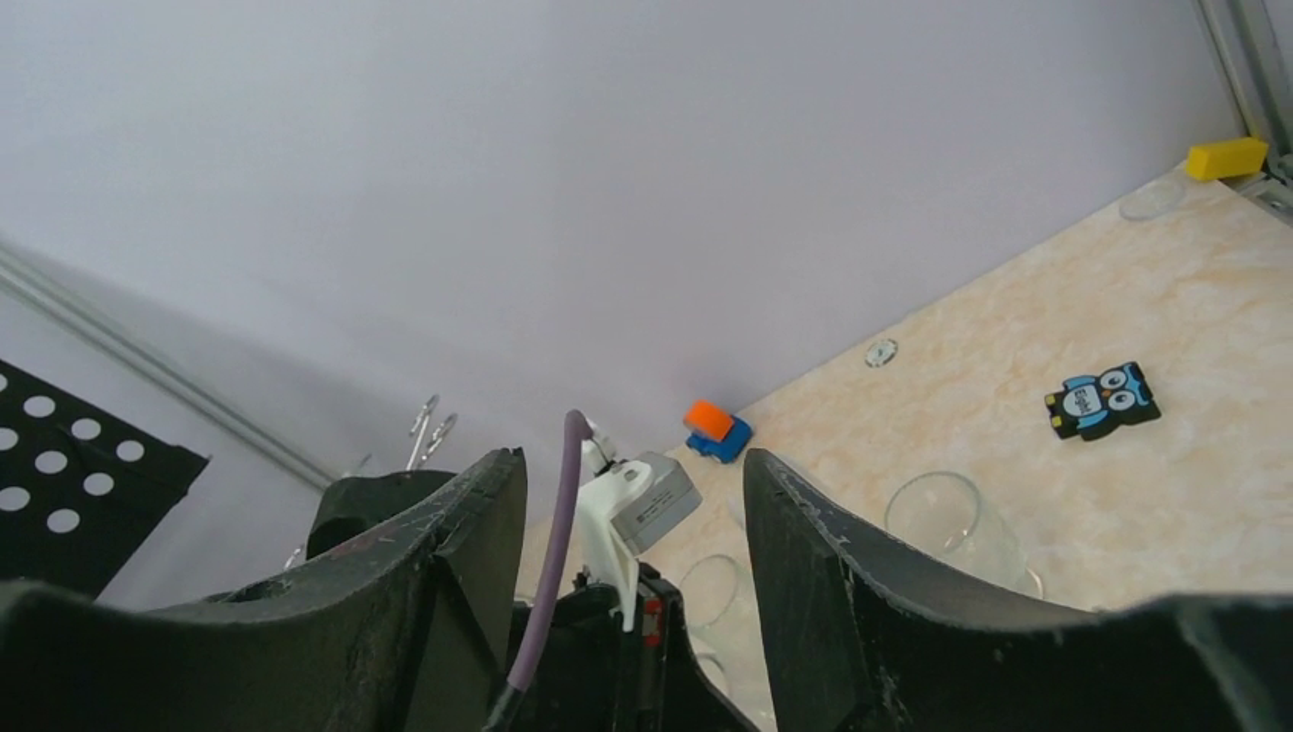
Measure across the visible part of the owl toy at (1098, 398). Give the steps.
Actual size ~ 4.9 cm
Edges: (1091, 376), (1110, 432)
Size in the image = sqrt((1110 - 1091)**2 + (432 - 376)**2) = 59 px
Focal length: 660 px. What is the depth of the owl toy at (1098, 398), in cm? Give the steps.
Distance = focal length * actual size / size in the image = 660 * 4.9 / 59 = 54.8 cm
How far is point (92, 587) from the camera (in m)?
0.567
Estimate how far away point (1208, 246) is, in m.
0.557
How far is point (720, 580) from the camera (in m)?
0.543
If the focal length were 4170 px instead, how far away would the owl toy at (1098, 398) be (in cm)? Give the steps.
Distance = focal length * actual size / size in the image = 4170 * 4.9 / 59 = 346.3 cm
